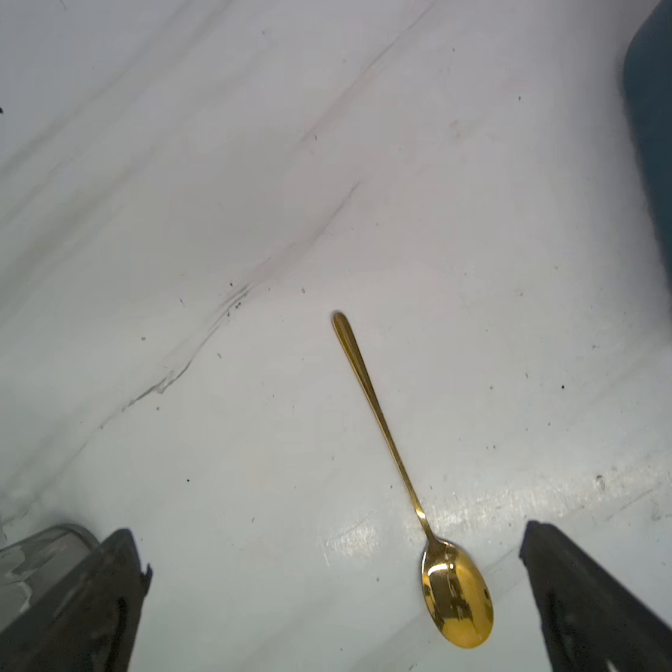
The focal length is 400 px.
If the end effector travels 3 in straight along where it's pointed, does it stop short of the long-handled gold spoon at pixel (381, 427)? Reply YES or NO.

YES.

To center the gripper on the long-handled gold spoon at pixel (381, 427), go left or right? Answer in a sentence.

For alignment with the long-handled gold spoon at pixel (381, 427), the direction of travel is right.

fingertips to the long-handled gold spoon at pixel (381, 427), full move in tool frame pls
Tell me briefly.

Shift 1.6 in right, 3.9 in down and 5.8 in forward.

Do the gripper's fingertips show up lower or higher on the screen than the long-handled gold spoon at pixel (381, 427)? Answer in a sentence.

The gripper's fingertips are lower in the image.

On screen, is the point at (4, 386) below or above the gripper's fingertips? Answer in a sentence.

The point at (4, 386) appears above the gripper's fingertips in the image.

